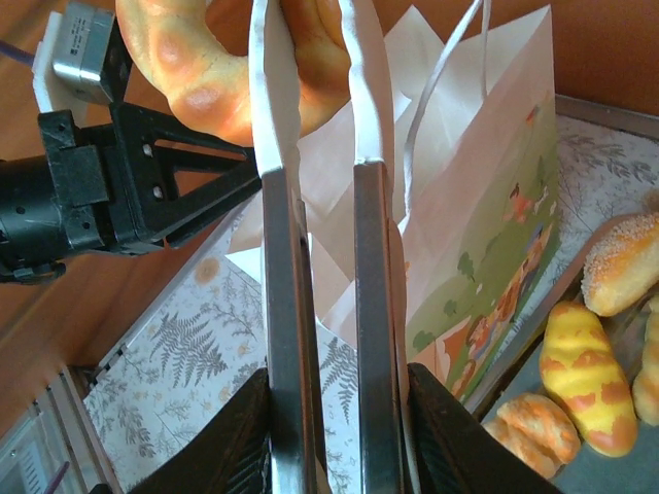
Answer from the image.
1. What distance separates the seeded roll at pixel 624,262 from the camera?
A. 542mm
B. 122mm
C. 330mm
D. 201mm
C
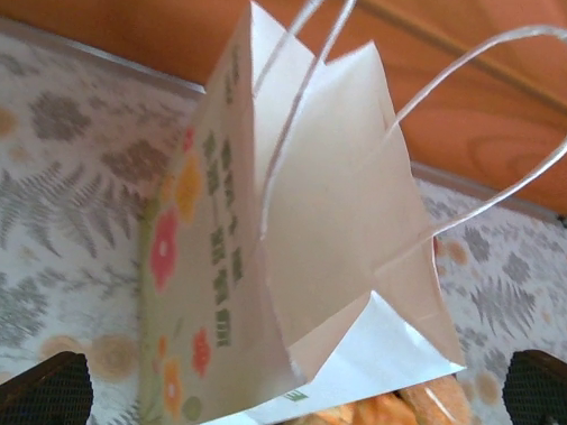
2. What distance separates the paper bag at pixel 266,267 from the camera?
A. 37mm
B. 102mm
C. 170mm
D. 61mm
C
